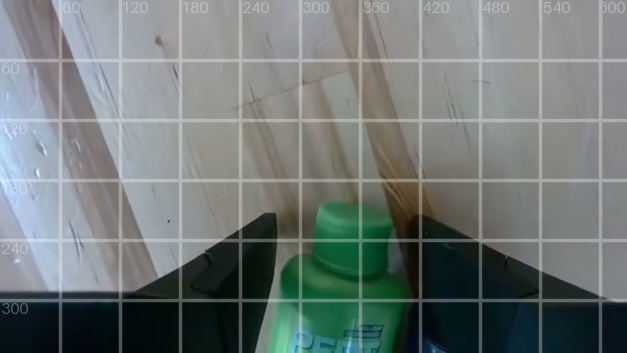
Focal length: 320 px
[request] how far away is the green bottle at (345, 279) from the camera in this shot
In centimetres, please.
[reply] 8.7 cm
